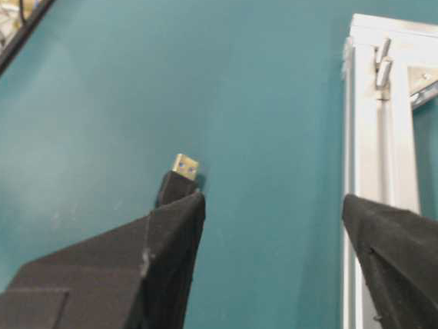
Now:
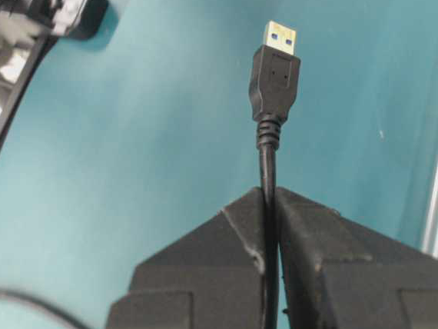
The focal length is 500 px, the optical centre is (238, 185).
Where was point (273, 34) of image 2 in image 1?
moved
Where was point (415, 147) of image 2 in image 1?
out of view
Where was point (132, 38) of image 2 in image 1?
out of view
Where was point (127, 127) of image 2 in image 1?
out of view
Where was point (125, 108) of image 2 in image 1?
out of view
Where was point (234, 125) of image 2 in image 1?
out of view
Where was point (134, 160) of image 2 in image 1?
out of view
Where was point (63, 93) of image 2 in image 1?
out of view
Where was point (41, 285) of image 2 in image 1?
out of view
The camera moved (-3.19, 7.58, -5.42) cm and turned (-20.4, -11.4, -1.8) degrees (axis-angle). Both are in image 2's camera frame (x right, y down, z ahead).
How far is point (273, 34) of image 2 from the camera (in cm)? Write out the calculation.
In image 1: it moved, so can't triangulate
Depth by eye ≈ 16.9 cm
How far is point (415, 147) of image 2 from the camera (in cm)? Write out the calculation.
In image 1: out of view, so can't triangulate
Depth by eye ≈ 25.0 cm
